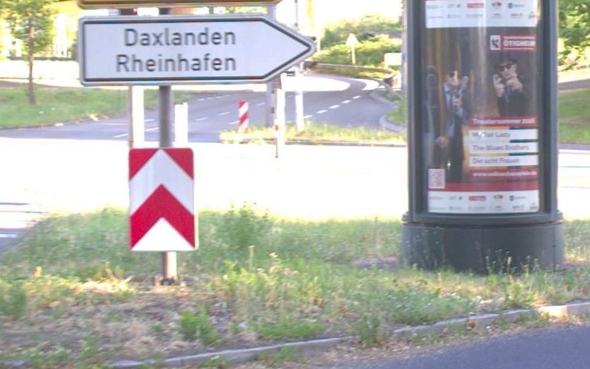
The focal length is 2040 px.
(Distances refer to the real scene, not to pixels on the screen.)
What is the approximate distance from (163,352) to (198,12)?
3.53 metres

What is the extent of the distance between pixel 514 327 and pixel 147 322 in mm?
2981

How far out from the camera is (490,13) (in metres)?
18.5

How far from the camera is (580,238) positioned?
890 inches

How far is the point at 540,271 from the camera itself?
18180 mm

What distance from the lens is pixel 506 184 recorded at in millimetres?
18571

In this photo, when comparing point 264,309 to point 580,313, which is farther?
point 580,313

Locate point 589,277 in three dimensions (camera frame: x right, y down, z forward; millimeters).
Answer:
(2567, 809, 17717)

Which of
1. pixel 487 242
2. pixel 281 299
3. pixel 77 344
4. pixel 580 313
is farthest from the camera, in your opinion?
pixel 487 242

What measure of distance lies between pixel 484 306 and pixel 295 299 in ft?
6.78

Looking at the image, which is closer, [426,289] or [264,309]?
[264,309]

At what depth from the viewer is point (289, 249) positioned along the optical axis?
20.4 meters

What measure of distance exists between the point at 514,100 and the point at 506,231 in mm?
1184

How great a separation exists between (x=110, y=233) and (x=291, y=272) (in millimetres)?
4371

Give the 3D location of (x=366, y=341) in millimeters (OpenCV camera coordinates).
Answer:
(475, 1036, 13563)

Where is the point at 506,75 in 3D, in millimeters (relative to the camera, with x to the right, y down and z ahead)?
(1925, -984, 18471)

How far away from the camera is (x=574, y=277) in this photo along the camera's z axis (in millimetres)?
18016

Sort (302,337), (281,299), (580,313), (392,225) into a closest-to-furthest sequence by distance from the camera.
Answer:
(302,337) < (281,299) < (580,313) < (392,225)

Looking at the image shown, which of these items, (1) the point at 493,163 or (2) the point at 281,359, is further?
(1) the point at 493,163

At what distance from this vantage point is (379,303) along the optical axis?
593 inches

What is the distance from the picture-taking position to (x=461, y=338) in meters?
14.4

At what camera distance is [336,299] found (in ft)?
47.6

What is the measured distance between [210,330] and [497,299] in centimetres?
451
